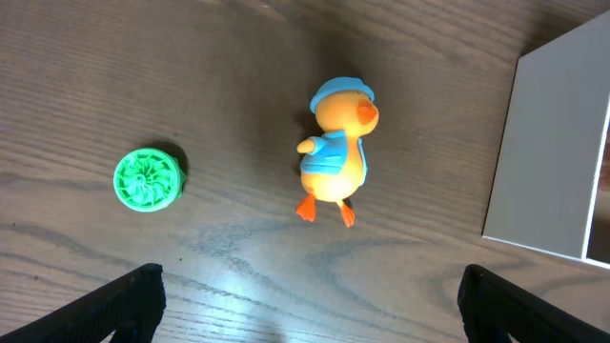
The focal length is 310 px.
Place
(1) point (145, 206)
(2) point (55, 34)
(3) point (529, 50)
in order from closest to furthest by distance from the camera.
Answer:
(1) point (145, 206) → (2) point (55, 34) → (3) point (529, 50)

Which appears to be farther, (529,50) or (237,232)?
(529,50)

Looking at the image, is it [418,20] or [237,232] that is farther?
[418,20]

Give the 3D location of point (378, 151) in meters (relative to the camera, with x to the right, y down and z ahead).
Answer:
(0.068, -0.020, 0.295)

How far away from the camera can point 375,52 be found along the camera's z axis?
0.300m

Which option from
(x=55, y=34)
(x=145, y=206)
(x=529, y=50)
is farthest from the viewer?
(x=529, y=50)

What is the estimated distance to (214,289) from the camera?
27.4 centimetres

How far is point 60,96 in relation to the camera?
0.885 feet

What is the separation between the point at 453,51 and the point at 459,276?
0.222 meters

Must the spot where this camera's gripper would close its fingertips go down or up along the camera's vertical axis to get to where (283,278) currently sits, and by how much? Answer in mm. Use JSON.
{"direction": "down", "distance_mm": 63}

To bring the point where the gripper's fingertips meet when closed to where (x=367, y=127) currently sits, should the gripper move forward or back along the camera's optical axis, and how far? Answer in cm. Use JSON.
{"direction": "forward", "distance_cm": 15.8}

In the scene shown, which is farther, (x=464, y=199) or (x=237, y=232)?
(x=464, y=199)

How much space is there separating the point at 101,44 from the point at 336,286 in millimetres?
306

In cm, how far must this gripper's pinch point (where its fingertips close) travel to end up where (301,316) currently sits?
21.0

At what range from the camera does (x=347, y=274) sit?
286mm

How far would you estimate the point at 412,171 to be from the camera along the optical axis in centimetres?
29.8

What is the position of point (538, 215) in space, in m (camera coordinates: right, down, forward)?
(0.180, 0.034, 0.238)

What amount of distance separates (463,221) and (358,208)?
0.346 feet

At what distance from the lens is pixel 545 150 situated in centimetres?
24.9

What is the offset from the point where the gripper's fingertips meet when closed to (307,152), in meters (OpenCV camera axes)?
(0.001, -0.049, 0.150)

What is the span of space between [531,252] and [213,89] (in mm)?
348

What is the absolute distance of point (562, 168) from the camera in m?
0.228

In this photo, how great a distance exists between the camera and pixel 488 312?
8.3 cm

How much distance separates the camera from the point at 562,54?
25.8 cm

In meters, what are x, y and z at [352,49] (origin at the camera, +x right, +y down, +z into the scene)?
(0.043, -0.119, 0.298)

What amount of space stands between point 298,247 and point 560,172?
215 mm

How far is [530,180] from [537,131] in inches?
1.71
